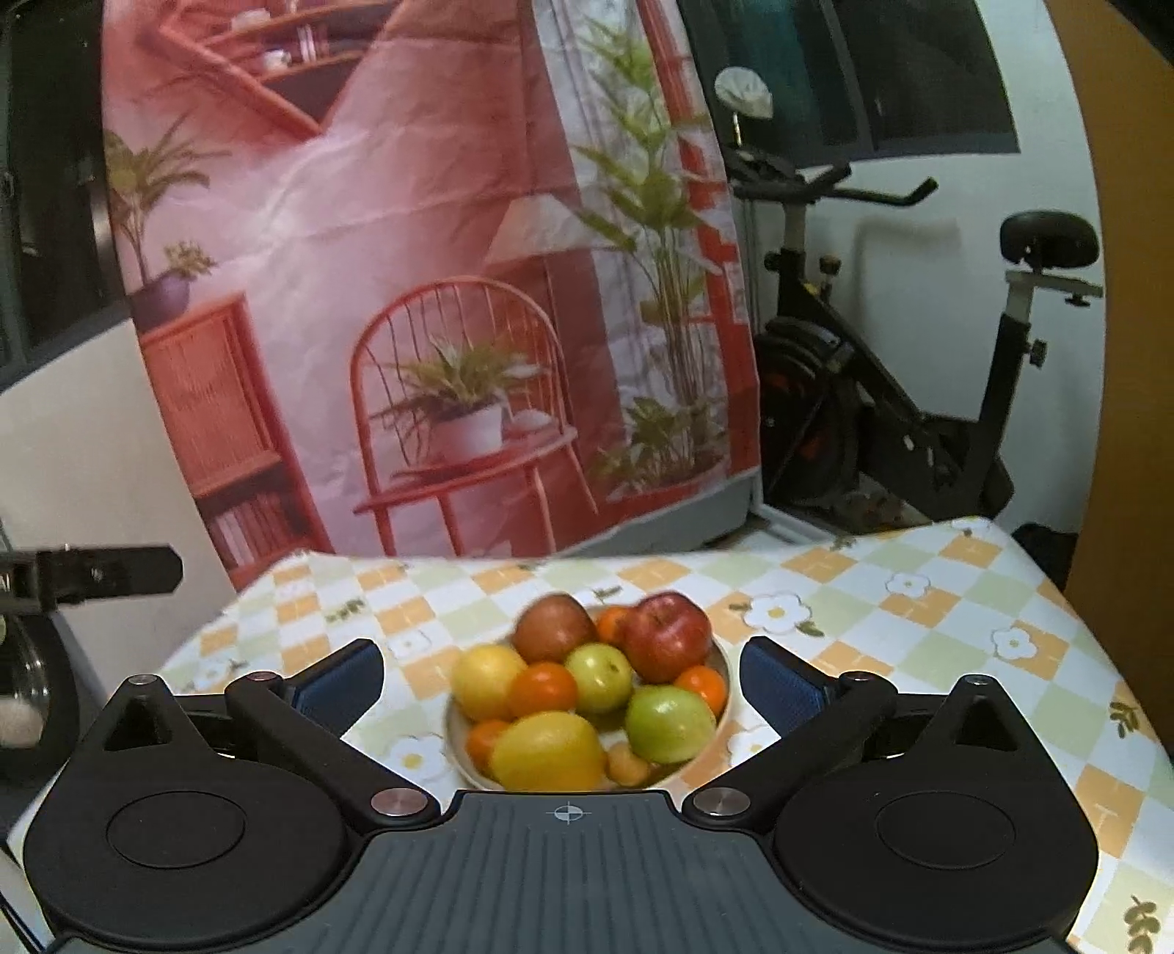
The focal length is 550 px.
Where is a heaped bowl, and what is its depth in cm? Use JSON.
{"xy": [458, 737], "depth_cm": 34.2}
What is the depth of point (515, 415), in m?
1.038
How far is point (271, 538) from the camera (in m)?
0.885
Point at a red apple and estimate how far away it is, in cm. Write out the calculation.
Location: (666, 627)
Edge pixels: (628, 657), (704, 612)
Apparent size = √((704 - 628)² + (657 - 612)²) = 88 px
Actual size ≈ 5.8 cm
Depth = focal length × actual size / apparent size = 550 × 5.8 / 88 = 36.2 cm
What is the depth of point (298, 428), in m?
0.859
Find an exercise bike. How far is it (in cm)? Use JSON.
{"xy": [837, 419], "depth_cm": 117.5}
